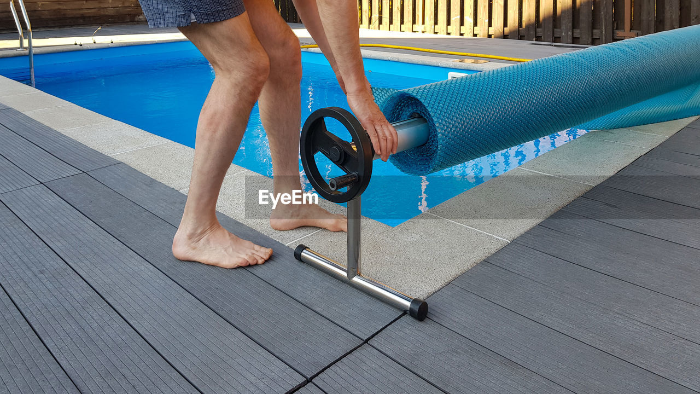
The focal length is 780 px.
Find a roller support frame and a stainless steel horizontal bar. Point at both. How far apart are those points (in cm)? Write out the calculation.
Roller support frame: at (353, 196), depth: about 171.2 cm
Stainless steel horizontal bar: at (366, 284), depth: about 186.0 cm
Offset in the image plane: about 21.6 cm
Depth offset = 186.0 - 171.2 = 14.8 cm
Total distance = sqrt(offset in the image plane^2 + depth offset^2) = sqrt(21.6^2 + 14.8^2) = 26.2 cm
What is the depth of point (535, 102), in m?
2.07
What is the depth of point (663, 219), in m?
2.21
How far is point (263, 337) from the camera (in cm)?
171.8
